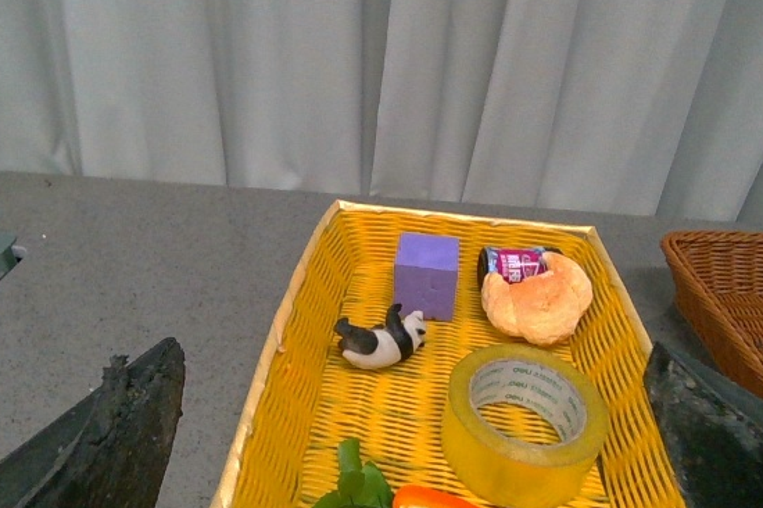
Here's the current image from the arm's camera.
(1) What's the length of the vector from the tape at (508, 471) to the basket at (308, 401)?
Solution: 15.1 centimetres
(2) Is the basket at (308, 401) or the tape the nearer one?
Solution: The tape
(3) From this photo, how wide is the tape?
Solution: 10.1 centimetres
